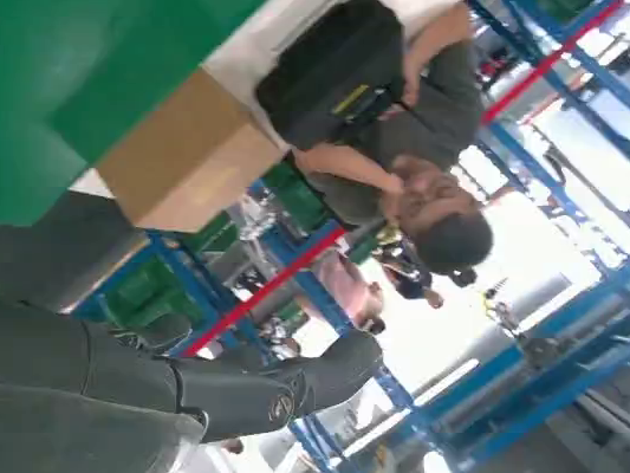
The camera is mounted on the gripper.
> Say the depth of the black zipped case at (332, 65). (Unit: millimetres) Answer in a sentence.
The black zipped case at (332, 65) sits about 816 millimetres away.
> is the surface at (437, 64) behind the brown cardboard box at (192, 159) depth-wise
yes
> Where along the depth axis is the surface at (329, 153), counting from the camera in millimetres? Answer in a sentence.
That's 1092 millimetres.
> How far into the scene is the surface at (288, 209), counting from the camera in millimetres? Tell me briefly.
About 2457 millimetres.
> Tell me how far into the scene the surface at (190, 153) sits, measured from the camera. (Unit: millimetres) Answer in a sentence.
The depth is 670 millimetres.
> Estimate how far from the lens the surface at (359, 216) is. (Unit: millimetres) Tell me briefly.
Maybe 1295 millimetres.
> What is the distance between the camera and the surface at (98, 312) in millimetres? Tell me briefly.
2584 millimetres or so.
> How far is the surface at (127, 187) from where the picture was taken in millimetres? Tell me briefly.
Roughly 681 millimetres.
